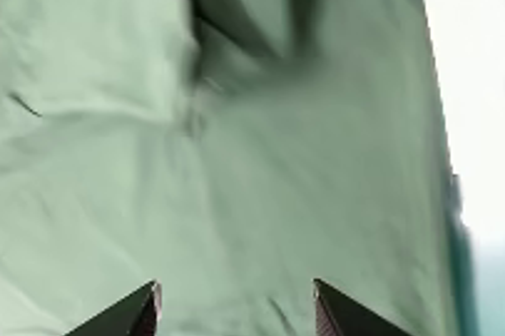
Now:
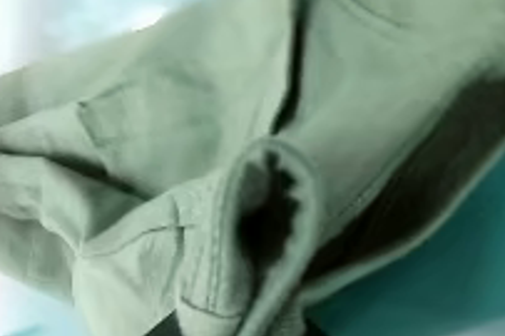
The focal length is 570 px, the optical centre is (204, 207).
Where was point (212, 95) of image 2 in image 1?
out of view
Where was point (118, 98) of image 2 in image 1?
out of view
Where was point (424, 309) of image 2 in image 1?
out of view
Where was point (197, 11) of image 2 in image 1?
out of view
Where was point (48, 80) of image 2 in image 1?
out of view
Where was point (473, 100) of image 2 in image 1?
out of view
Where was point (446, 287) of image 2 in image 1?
out of view
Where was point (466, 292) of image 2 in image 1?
out of view
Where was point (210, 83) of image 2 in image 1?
out of view
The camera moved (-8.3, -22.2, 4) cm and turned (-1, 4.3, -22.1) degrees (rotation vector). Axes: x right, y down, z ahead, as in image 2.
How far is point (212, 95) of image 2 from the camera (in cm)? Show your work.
In image 1: out of view, so can't triangulate
Estimated depth ≈ 24.9 cm
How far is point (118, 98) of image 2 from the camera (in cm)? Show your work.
In image 1: out of view, so can't triangulate
Estimated depth ≈ 28.1 cm
